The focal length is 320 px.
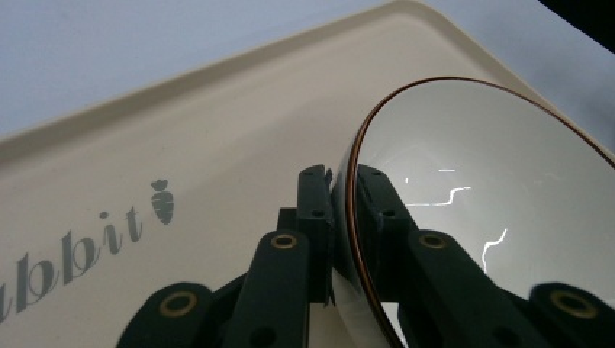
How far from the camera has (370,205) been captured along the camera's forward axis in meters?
0.079

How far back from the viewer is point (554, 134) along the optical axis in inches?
4.22

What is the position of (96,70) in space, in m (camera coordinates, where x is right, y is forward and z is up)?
(-0.105, 0.155, 0.052)

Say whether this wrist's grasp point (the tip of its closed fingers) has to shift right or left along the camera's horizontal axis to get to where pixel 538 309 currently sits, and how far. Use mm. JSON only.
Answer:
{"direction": "right", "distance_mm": 30}

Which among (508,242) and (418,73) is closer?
(508,242)

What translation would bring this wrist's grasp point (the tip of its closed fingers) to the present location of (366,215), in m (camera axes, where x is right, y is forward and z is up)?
(0.005, -0.034, -0.003)

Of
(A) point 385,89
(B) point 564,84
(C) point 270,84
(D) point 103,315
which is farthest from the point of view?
(B) point 564,84

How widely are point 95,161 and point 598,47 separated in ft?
1.590

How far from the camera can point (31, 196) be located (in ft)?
0.384

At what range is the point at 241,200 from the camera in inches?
5.53

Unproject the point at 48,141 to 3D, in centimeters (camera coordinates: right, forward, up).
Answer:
(-10.2, 12.3, 1.3)

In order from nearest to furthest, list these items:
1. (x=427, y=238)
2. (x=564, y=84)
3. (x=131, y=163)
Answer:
(x=427, y=238)
(x=131, y=163)
(x=564, y=84)

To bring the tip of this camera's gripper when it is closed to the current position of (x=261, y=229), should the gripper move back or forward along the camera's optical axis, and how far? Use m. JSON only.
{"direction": "forward", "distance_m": 0.023}

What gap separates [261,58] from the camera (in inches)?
7.05

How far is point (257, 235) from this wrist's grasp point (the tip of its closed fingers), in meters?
0.042

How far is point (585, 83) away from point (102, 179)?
39.8 centimetres

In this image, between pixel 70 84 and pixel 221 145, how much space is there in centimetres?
7.6

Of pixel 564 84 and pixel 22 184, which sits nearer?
pixel 22 184

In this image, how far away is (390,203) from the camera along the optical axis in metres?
0.078

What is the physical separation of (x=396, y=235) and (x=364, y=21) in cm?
20.2

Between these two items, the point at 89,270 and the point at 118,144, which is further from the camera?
the point at 118,144

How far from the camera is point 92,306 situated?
107mm

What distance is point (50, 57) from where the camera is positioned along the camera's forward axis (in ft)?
0.495

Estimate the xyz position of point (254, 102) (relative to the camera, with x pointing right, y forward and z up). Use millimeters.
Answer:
(-29, 169, 39)

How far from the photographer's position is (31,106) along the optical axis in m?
0.137

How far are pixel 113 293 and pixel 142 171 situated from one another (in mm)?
49

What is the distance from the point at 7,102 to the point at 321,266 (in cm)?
15.4
